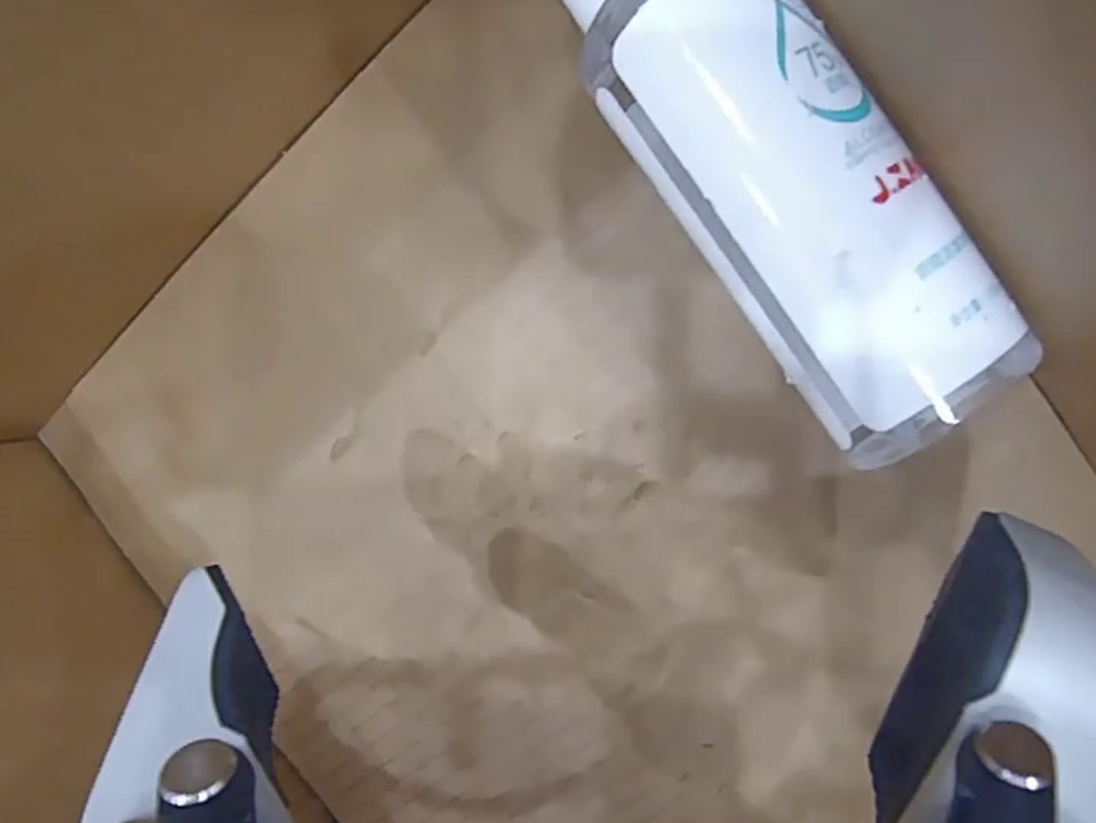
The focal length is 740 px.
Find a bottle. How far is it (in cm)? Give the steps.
Pixel: (723, 84)
Edge pixels: (645, 172), (831, 40)
Size in pixels = sqrt((831 - 645)**2 + (172 - 40)**2) = 228 px
Physical size ~ 3.9 cm
Distance = focal length * physical size / size in pixels = 740 * 3.9 / 228 = 12.7 cm
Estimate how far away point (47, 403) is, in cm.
19.9
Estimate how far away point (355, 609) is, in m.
0.199
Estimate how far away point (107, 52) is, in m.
0.120
